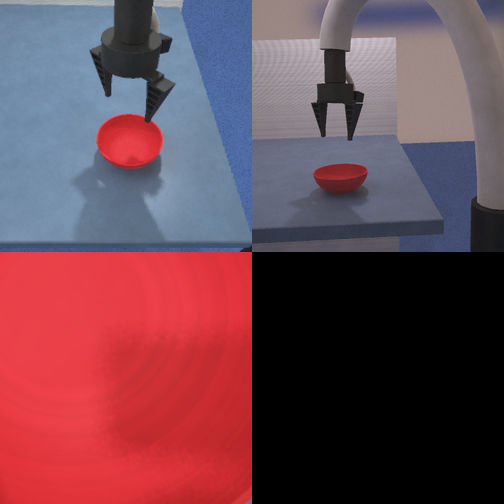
From the camera, how far is the bowl @ column 80, row 336, in m? -> 0.207 metres.
Give me the depth of point column 122, row 338. (in m) -> 0.209 metres.
Give me the depth of point column 116, row 276. (in m) -> 0.201 metres.
